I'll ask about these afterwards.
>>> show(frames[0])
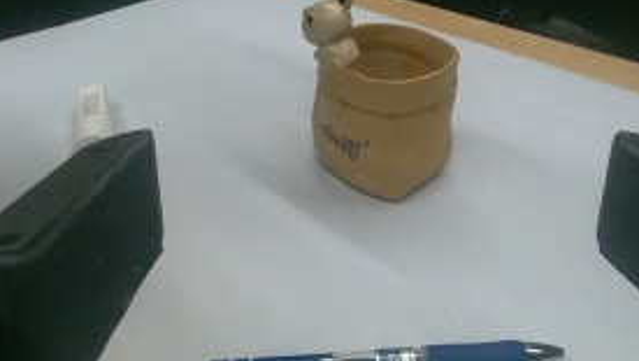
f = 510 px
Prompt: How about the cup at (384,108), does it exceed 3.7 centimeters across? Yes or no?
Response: yes

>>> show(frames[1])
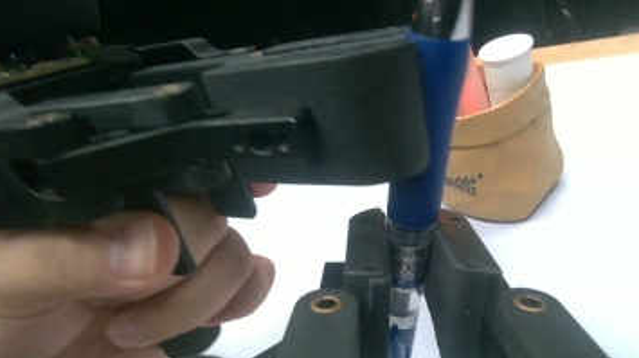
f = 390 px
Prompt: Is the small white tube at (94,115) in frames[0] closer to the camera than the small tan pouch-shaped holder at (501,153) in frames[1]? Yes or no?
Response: no

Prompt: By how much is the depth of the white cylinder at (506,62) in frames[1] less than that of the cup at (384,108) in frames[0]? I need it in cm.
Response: 5.9 centimeters

